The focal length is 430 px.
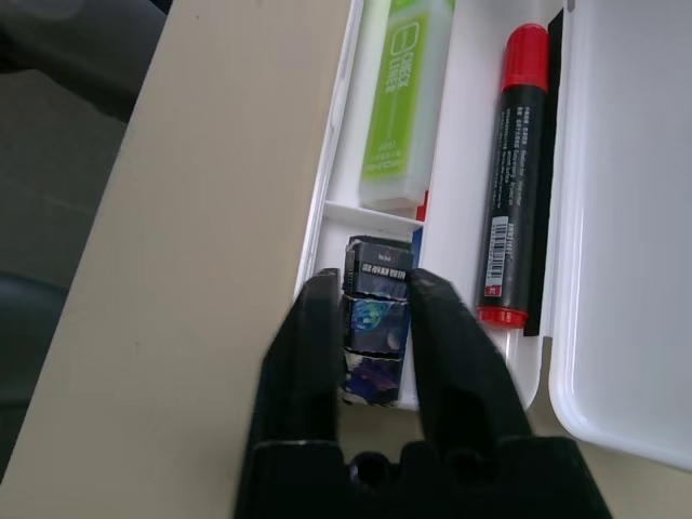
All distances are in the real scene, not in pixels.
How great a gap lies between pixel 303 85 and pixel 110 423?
13.6 centimetres

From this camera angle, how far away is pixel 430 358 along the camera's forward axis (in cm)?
9.0

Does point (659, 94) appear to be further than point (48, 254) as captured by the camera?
No

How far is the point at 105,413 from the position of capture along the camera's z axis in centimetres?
13.3

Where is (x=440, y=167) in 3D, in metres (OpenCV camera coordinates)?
(0.040, -0.036, 0.167)

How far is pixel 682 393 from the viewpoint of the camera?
0.376 ft

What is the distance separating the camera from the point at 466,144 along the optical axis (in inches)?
6.73

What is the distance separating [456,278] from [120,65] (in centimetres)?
30.9

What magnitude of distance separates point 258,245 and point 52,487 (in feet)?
0.315

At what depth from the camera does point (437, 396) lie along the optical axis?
3.27 inches

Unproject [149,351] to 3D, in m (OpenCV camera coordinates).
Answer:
(-0.062, 0.030, 0.138)

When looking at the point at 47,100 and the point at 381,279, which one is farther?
the point at 47,100

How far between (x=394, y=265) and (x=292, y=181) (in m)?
0.060

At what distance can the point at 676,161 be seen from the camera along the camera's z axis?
5.27 inches

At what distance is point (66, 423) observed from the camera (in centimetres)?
13.0

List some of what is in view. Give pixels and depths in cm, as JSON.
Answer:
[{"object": "marker", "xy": [518, 184], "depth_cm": 15.8}, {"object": "tiny dark block", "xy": [380, 325], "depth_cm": 11.3}, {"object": "green strip", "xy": [399, 108], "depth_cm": 15.3}]

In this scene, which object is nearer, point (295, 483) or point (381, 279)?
point (295, 483)

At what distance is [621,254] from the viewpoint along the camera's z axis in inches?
5.55
